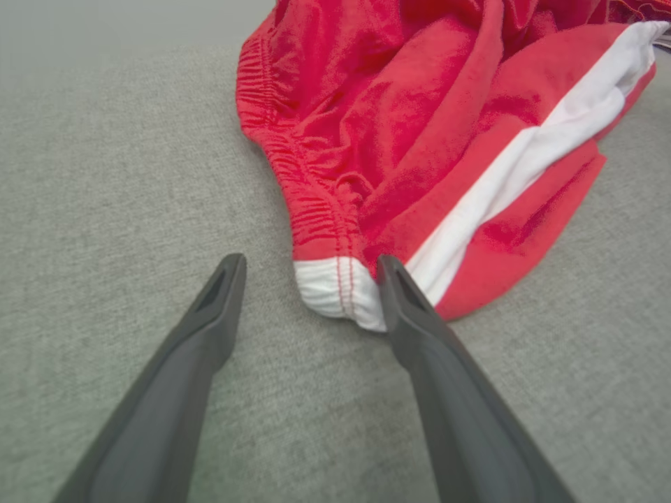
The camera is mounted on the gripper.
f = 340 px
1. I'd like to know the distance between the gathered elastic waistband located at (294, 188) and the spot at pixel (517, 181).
8.6 centimeters
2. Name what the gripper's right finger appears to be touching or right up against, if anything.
the white part of a red garment
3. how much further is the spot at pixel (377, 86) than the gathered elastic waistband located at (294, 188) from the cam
2.7 centimeters
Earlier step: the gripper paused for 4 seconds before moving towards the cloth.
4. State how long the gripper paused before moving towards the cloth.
4 seconds
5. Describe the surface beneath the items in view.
plain grey, fabric-like surface
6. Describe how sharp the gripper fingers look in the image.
blurry, out of focus
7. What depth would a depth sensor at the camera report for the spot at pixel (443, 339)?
7.6 centimeters
